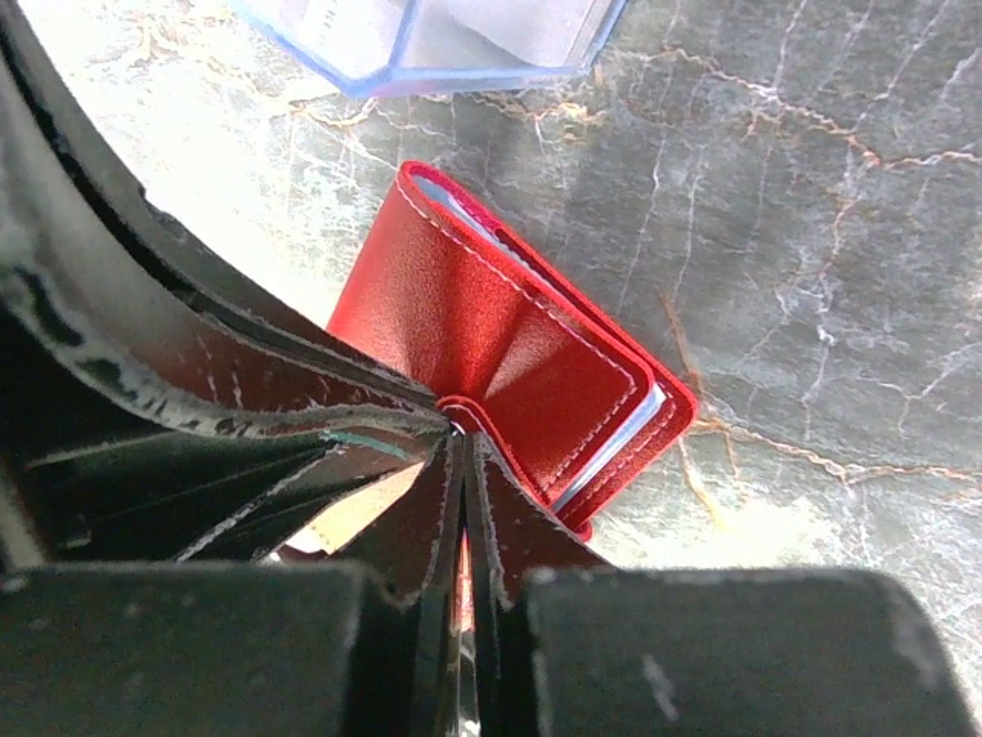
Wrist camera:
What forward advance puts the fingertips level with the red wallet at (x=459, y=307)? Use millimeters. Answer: Roughly 22 mm ahead of the tips.
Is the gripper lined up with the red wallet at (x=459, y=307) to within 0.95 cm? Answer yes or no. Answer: no
